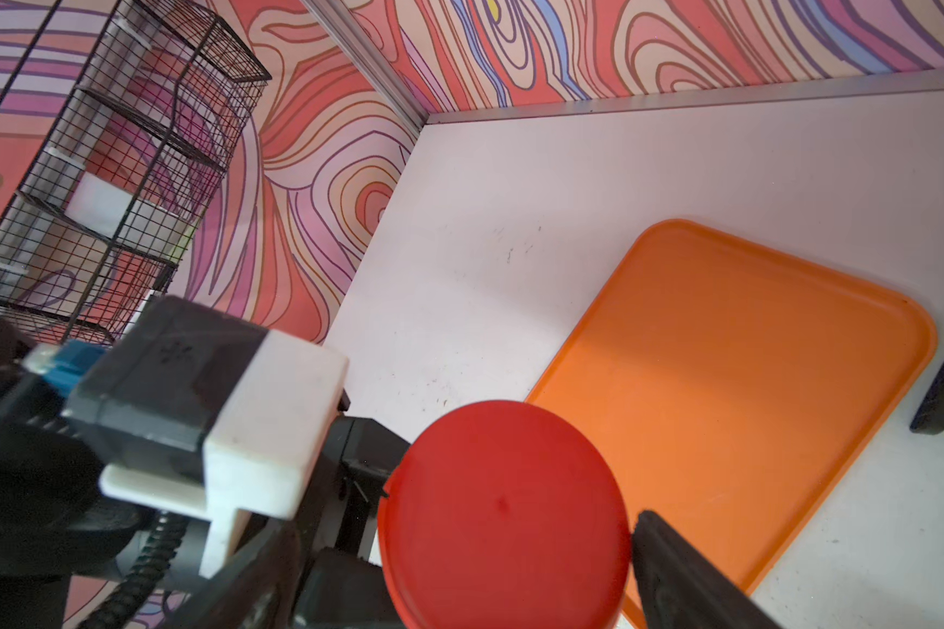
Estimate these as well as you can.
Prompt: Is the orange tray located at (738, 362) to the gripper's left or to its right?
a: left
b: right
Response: b

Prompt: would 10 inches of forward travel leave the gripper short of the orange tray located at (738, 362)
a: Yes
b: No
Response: b

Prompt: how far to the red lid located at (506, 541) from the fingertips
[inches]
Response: 0.4 inches

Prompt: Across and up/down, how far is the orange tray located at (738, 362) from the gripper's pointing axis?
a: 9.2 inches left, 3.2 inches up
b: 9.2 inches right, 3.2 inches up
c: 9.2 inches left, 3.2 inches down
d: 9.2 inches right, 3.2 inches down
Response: d

